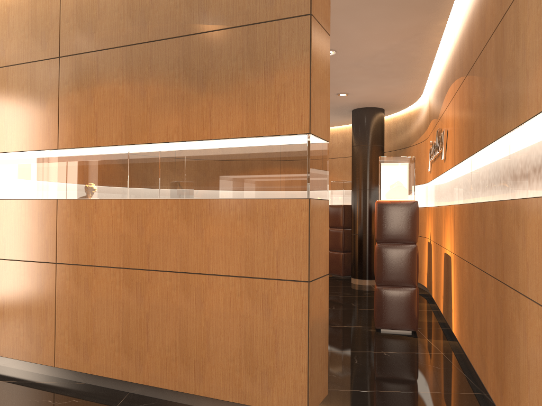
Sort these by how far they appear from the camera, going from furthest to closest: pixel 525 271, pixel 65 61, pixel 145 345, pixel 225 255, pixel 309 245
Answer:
pixel 65 61 > pixel 145 345 > pixel 225 255 > pixel 309 245 > pixel 525 271

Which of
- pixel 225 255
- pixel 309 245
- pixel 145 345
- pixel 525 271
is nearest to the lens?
pixel 525 271

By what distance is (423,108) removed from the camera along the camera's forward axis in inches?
322

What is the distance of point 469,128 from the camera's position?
13.3ft

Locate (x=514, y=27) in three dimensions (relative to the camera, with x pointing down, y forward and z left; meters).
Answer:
(-1.01, 2.69, -1.40)

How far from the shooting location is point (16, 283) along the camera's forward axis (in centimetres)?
395

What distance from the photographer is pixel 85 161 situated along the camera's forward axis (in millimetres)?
3666

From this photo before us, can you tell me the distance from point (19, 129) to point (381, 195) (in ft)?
12.2

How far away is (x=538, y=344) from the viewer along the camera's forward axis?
2256mm

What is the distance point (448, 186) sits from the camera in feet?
17.8

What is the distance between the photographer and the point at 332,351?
15.0 ft

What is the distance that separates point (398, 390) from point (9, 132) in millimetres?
3829

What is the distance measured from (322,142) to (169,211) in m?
1.18

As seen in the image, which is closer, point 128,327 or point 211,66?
point 211,66

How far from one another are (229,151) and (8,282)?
2.36m

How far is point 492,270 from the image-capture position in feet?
10.5

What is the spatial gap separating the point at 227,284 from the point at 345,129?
320 inches

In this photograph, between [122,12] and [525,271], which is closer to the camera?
[525,271]

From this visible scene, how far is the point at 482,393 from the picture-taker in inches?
140

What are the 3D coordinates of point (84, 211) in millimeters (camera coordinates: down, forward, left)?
(68, 3655, 1453)

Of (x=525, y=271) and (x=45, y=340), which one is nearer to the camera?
(x=525, y=271)

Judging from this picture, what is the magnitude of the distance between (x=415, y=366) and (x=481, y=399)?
77 cm

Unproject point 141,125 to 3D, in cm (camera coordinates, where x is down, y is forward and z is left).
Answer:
(-57, 345, 95)
